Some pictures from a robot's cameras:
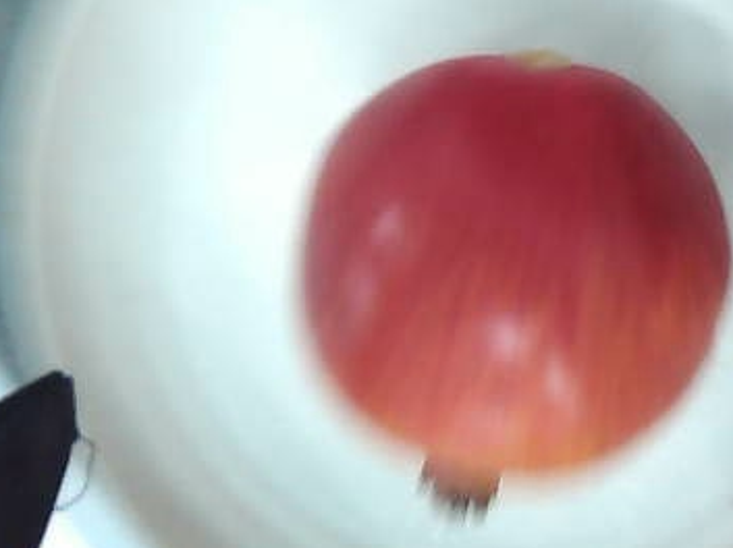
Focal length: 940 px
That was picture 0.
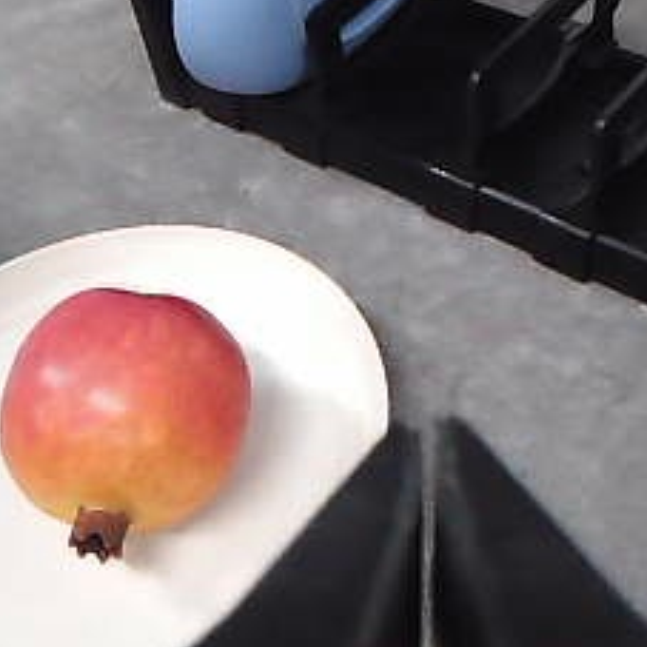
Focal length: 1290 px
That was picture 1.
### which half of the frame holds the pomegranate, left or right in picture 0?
right

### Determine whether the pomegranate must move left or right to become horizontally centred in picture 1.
right

